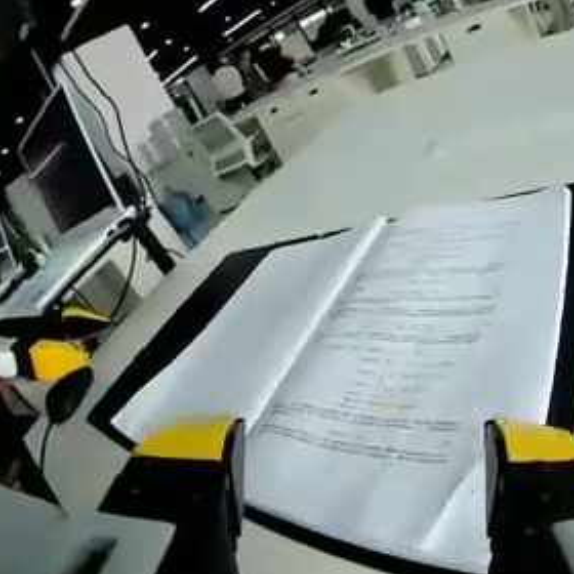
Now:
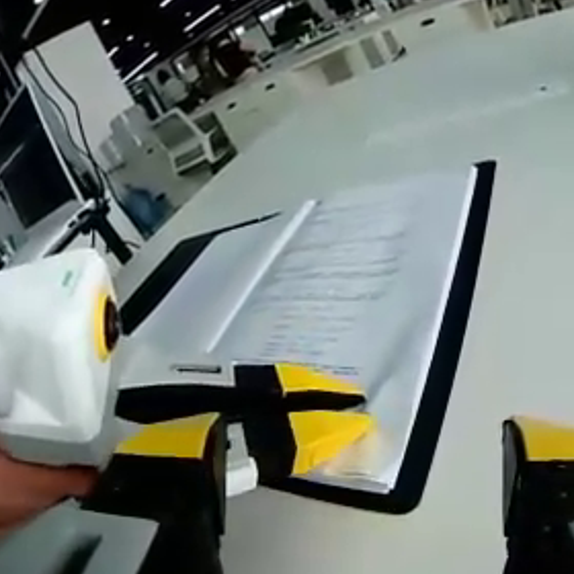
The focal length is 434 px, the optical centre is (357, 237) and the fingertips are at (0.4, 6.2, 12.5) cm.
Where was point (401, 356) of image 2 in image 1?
[510, 411]
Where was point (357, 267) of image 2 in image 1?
[447, 303]
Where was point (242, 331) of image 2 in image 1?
[312, 373]
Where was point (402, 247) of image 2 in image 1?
[499, 281]
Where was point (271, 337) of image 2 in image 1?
[349, 384]
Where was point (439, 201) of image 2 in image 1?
[535, 228]
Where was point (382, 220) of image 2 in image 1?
[471, 248]
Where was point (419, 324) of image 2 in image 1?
[528, 374]
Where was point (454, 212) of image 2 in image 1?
[553, 241]
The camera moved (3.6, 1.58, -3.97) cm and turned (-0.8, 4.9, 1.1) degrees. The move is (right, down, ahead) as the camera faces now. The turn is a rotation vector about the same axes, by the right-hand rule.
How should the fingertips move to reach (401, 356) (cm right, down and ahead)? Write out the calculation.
Match in image 1: (510, 411)
Lens distortion: too large to triangulate
Estimated depth ≈ 23.6 cm
Right of the camera ≈ 2.5 cm
Down from the camera ≈ 6.7 cm
Offset = (right, down, depth) - fingertips = (2.5, 6.7, 23.6) - (0.4, 6.2, 12.5) = (2.1, 0.5, 11.1) cm
If I closed now, would that point be between the fingertips? no
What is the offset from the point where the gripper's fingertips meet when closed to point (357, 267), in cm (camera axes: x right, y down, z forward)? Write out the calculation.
Match in image 1: (447, 303)
Lens distortion: small
Without the rotation = (447, 303) rotated by (0.8, -4.9, -1.1) degrees = (410, 295)
Disparity in x = 410 - 357 = 53 px
Pixels from centre = 410 - 357 = 53 px
Depth = (focal length * move right - pixels from centre * move ahead) / disparity = (434 * 3.6 - 53 * (-3.97)) / 53 = (1562.4 - (-210.41)) / 53 = 1772.81 / 53 = 33.4 cm
Right of the camera = (x - centre x) * depth / focal length = (357 - 357) * 33.4 / 434 = 0.0 cm
Down from the camera = (y - centre y) * depth / focal length = (267 - 237) * 33.4 / 434 = 2.3 cm
Offset = (right, down, depth) - fingertips = (0.0, 2.3, 33.4) - (0.4, 6.2, 12.5) = (-0.4, -3.9, 20.9) cm
If I closed now, would that point be between the fingertips? no
